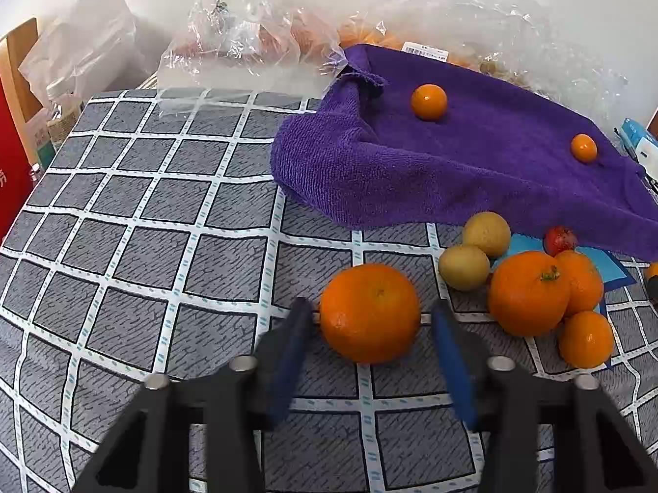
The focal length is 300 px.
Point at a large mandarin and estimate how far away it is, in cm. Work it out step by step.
Position in the image: (370, 313)
Edges: (319, 318), (421, 309)
Size in the image = sqrt((421 - 319)^2 + (318 - 309)^2) = 102 px
Physical size ≈ 3.7 cm
Distance = focal length * physical size / size in the image = 300 * 3.7 / 102 = 10.9 cm
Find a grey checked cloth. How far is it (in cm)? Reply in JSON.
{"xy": [131, 262], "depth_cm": 11.3}
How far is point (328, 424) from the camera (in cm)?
9.2
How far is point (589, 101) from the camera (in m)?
0.376
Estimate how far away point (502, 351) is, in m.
0.123
